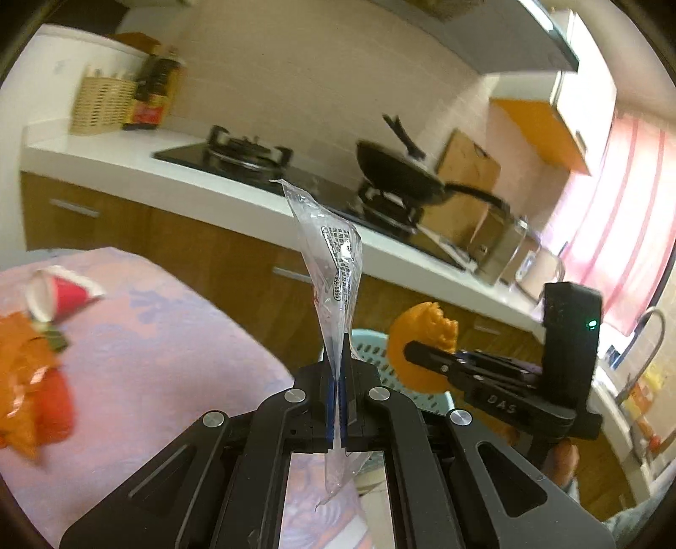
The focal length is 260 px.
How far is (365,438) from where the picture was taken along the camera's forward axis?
66 mm

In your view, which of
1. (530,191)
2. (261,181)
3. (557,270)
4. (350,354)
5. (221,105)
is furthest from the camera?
(530,191)

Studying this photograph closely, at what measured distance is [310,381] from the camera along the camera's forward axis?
8.7 cm

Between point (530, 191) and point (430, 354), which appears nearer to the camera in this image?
point (430, 354)

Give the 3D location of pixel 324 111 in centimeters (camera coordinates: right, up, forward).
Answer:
(-4.7, 58.0, 76.7)

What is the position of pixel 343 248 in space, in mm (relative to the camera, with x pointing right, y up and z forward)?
(2, 13, 114)

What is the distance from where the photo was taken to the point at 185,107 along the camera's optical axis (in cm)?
64.6

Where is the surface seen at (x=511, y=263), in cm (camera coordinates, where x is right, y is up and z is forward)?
(63.4, 5.5, 79.4)

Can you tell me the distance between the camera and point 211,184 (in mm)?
334

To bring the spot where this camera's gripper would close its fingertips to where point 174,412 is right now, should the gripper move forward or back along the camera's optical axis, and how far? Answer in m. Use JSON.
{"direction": "forward", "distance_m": 0.035}

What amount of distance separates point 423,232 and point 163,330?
2.655 ft

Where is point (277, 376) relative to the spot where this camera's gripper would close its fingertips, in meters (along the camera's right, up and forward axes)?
(-0.064, -0.069, 0.124)

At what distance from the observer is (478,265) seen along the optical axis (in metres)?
0.601

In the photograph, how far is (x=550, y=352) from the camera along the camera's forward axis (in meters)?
0.144

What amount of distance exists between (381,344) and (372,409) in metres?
0.463

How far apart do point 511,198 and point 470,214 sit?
1.044 feet

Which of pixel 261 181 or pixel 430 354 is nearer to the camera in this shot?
pixel 430 354

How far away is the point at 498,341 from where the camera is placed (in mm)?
676

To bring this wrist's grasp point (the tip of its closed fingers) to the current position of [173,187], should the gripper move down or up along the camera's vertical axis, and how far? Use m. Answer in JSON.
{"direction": "up", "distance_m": 0.165}

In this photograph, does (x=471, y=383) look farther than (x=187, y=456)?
Yes

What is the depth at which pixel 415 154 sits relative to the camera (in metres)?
0.641

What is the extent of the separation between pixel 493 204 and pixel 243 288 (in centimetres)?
49.9

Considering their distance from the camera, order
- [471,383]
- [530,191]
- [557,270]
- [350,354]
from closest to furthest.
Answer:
[350,354]
[471,383]
[557,270]
[530,191]

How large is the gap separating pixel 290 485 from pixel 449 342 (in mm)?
178

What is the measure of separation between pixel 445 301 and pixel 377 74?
811 millimetres

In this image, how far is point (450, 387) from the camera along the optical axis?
7.19 inches

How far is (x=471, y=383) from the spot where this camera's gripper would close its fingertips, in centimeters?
9.2
